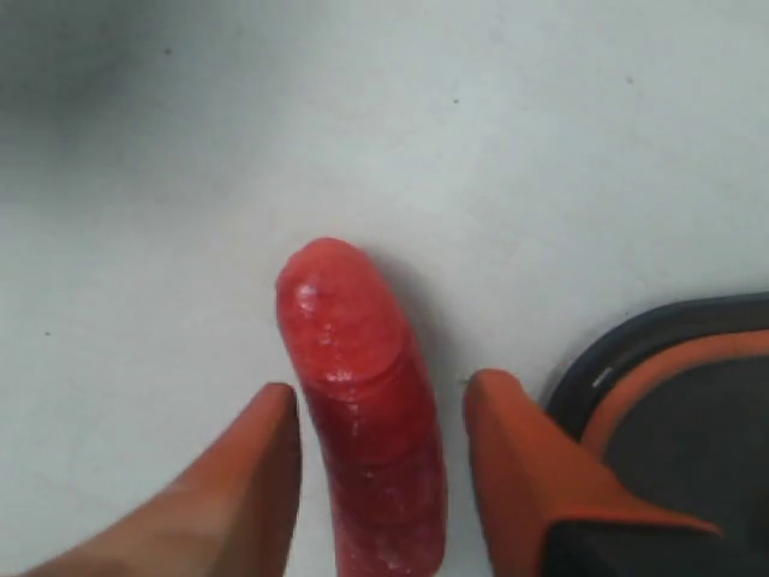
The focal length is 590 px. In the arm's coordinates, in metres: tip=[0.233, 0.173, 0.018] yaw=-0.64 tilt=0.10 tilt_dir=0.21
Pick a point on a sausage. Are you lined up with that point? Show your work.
Sausage: at (343, 326)
Where the gripper would land: (390, 426)
Gap right in the picture: about -0.011 m
Gap up in the picture: about 0.021 m
Picture right, in the arm's axes = (cos(yaw), sin(yaw)) = (cos(-0.64), sin(-0.64)) = (0.802, -0.597)
Picture up, in the arm's axes = (-sin(yaw), cos(yaw)) = (0.597, 0.802)
Move = gap right * picture right + gap up * picture up = -0.011 * (0.802, -0.597) + 0.021 * (0.597, 0.802) = (0.004, 0.023) m
New position = tip + move = (0.233, 0.173) + (0.004, 0.023) = (0.237, 0.196) m
Distance to move = sqrt(0.004^2 + 0.023^2) = 0.023 m
Lined up (within 0.02 m)? 0.023 >= 0.02, so no
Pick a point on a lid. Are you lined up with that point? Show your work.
Lid: at (685, 444)
Where the gripper would land: (390, 426)
Gap right in the picture: about 0.086 m
Gap up in the picture: about -0.026 m
Picture right, in the arm's axes = (cos(yaw), sin(yaw)) = (cos(-0.64), sin(-0.64)) = (0.802, -0.597)
Picture up, in the arm's axes = (-sin(yaw), cos(yaw)) = (0.597, 0.802)
Move = gap right * picture right + gap up * picture up = 0.086 * (0.802, -0.597) + (-0.026) * (0.597, 0.802) = (0.053, -0.072) m
New position = tip + move = (0.233, 0.173) + (0.053, -0.072) = (0.286, 0.101) m
Distance to move = sqrt(0.053^2 + (-0.072)^2) = 0.089 m
Lined up (within 0.02 m)? 0.089 >= 0.02, so no
